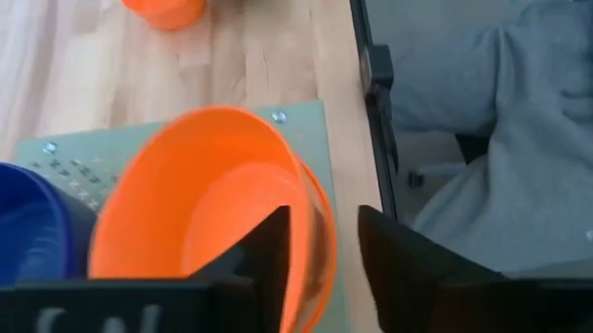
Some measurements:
how much do i slide the jaws over and up or down so they're lined up on the solid dark blue mini bowl @ column 42, row 250
A. 177 millimetres to the right, 60 millimetres up
B. 177 millimetres to the left, 60 millimetres down
C. 177 millimetres to the left, 60 millimetres up
D. 177 millimetres to the right, 60 millimetres down
B. 177 millimetres to the left, 60 millimetres down
How far away from the viewer does the orange bowl @ column 217, row 170 sit?
A. 653 millimetres
B. 88 millimetres
C. 334 millimetres
D. 171 millimetres
D. 171 millimetres
Is the orange bowl @ column 217, row 170 to your left, gripper-wise?
A. Yes
B. No
A. Yes
Estimate the distance from the camera to the solid dark blue mini bowl @ column 42, row 250.
A. 193 millimetres
B. 911 millimetres
C. 419 millimetres
D. 89 millimetres
A. 193 millimetres
